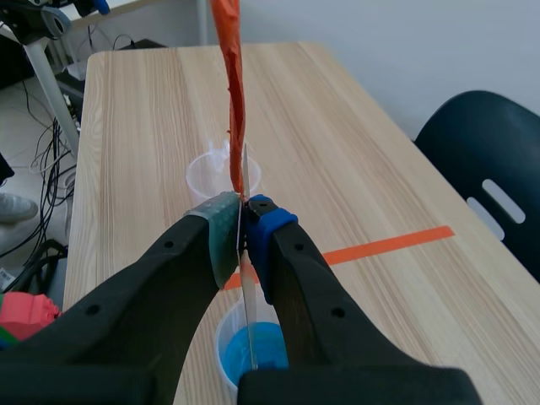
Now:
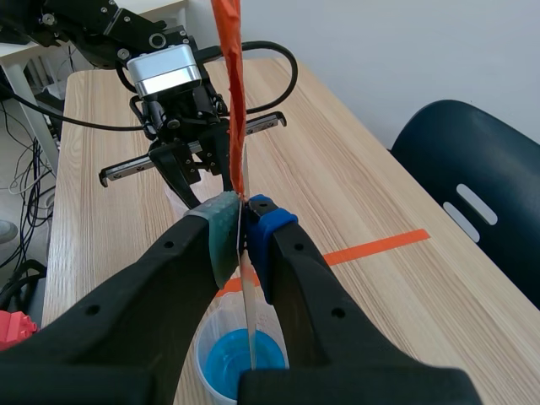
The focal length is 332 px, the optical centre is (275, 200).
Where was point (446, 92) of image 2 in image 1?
[475, 82]
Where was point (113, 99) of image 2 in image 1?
[133, 81]
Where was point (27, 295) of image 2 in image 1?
[48, 275]
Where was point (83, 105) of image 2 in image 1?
[103, 87]
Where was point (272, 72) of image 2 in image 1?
[294, 57]
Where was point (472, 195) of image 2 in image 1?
[498, 191]
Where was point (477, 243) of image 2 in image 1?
[503, 241]
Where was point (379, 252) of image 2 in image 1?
[401, 248]
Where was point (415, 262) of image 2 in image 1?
[438, 260]
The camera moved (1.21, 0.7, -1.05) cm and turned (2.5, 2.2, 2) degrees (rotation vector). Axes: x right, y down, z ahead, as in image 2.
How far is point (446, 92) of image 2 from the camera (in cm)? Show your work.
In image 1: (475, 82)
Lens distortion: small
Without the rotation = (475, 82) rotated by (-2.5, -2.2, -2) degrees = (451, 94)
Disparity in x = 451 − 446 = 5 px, too small to triangulate
Depth by eye ≈ 95.8 cm
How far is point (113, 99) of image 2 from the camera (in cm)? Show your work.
In image 1: (133, 81)
Lens distortion: small
Without the rotation = (133, 81) rotated by (-2.5, -2.2, -2) degrees = (116, 100)
Disparity in x = 116 − 113 = 3 px, too small to triangulate
Depth by eye ≈ 71.4 cm
